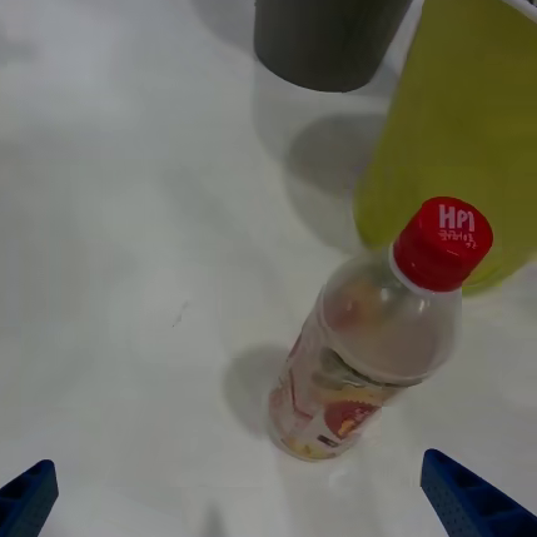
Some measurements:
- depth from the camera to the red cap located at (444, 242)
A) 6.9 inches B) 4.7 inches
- A) 6.9 inches
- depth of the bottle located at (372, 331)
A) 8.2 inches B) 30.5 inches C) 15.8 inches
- A) 8.2 inches
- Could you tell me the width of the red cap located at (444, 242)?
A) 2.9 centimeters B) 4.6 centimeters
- A) 2.9 centimeters
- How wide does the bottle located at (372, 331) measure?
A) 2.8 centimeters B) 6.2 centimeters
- B) 6.2 centimeters
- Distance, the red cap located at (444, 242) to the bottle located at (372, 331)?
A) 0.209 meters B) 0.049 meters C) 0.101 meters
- B) 0.049 meters
